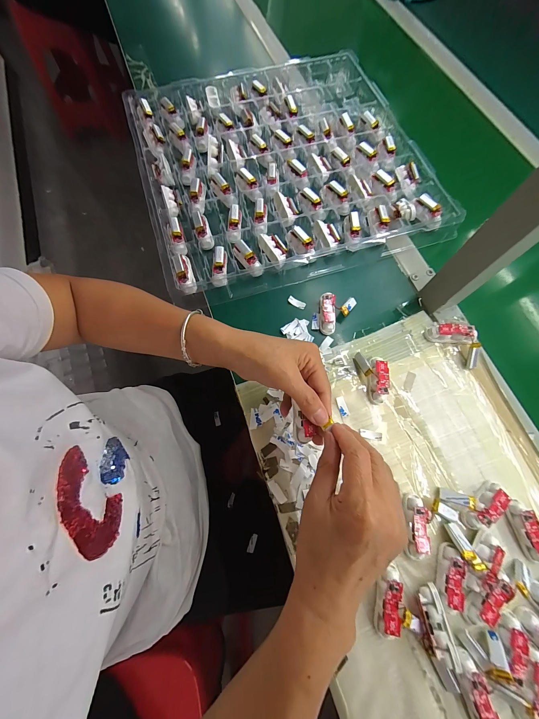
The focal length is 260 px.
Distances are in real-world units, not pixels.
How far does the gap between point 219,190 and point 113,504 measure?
45.8 centimetres

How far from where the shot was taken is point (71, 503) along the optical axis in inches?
8.38

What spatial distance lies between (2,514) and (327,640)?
0.23 meters

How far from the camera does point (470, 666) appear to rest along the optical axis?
0.821 ft

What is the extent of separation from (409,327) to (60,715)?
1.549 feet

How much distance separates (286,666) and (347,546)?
99 millimetres

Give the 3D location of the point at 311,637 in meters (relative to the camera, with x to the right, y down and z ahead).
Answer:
(0.030, 0.195, 0.184)

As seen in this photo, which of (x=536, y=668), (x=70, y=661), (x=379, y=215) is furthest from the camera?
(x=379, y=215)

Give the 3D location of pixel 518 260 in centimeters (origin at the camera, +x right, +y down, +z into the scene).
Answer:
(52.9, -21.0, 55.8)

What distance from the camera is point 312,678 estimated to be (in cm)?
17.9

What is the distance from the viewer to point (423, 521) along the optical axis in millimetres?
283

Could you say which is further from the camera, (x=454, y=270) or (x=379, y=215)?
(x=379, y=215)

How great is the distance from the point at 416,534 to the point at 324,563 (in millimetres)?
152

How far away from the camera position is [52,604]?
0.17m

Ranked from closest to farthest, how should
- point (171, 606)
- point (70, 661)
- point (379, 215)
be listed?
point (70, 661), point (171, 606), point (379, 215)

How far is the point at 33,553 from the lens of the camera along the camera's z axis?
17.2 cm

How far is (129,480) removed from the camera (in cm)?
27.9

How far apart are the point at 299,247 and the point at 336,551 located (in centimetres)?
37.0

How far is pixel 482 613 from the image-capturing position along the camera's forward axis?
0.26 meters

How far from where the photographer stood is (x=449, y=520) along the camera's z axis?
29.6 cm

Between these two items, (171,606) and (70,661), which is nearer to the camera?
(70,661)

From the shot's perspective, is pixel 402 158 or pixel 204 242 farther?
pixel 402 158

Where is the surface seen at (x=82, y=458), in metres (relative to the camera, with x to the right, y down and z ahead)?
(-0.173, 0.092, 0.243)
